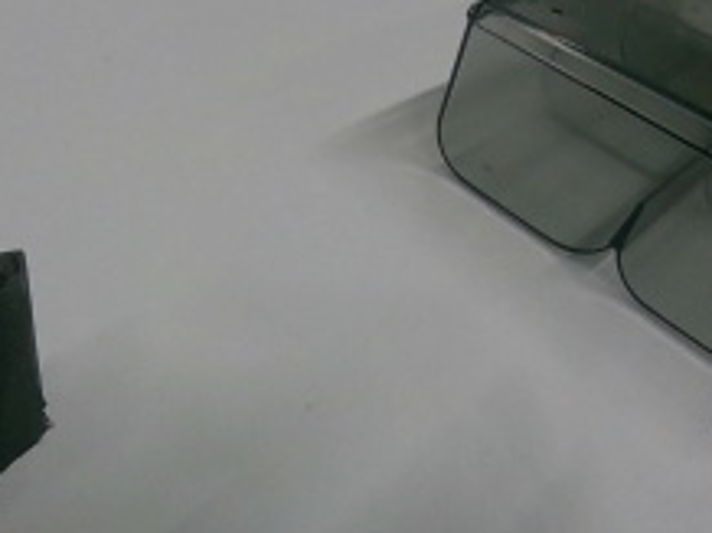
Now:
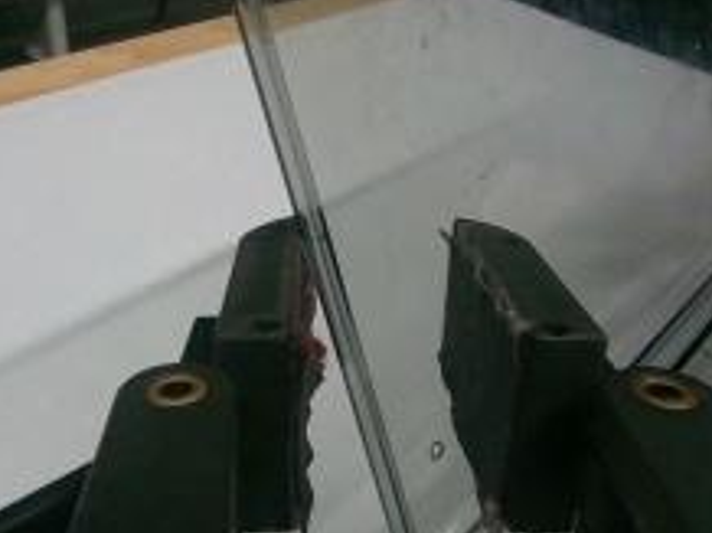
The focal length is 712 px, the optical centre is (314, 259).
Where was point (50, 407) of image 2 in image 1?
[162, 5]
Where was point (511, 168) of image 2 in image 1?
out of view
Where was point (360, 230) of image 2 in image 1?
out of view
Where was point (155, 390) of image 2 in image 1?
on the gripper
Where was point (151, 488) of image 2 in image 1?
on the gripper
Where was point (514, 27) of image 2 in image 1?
out of view
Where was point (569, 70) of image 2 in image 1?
out of view
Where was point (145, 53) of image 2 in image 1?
out of view
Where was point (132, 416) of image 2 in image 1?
on the gripper
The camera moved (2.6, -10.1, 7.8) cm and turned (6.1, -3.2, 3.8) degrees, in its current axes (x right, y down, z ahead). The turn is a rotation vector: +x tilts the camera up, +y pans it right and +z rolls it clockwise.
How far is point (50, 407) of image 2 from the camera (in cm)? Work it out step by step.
Match in image 1: (162, 5)
Lens distortion: small
Corrected for the turn = (162, 5) rotated by (-6.1, 3.2, -3.8) degrees = (194, 99)
Disparity in y = 99 - 407 = -308 px
Pixels from centre = 99 - 259 = -160 px
Depth = (focal length · move down - pixels from centre · move ahead) / disparity = (712 · (-10.1) - (-160) · 7.8) / (-308) = (-7191.2 - (-1248)) / (-308) = -5943.2 / (-308) = 19.3 cm
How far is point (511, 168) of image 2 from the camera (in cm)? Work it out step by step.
Match in image 1: out of view, so can't triangulate
Estimated depth ≈ 13.2 cm
